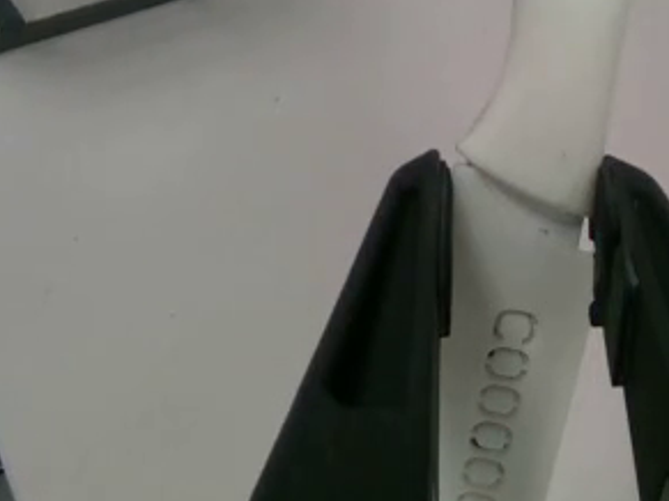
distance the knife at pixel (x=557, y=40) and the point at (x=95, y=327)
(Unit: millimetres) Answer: roughly 245mm
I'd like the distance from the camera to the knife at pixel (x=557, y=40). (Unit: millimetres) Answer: roughly 100mm
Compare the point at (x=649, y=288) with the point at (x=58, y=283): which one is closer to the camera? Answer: the point at (x=649, y=288)
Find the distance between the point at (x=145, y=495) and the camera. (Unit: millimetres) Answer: roughly 276mm
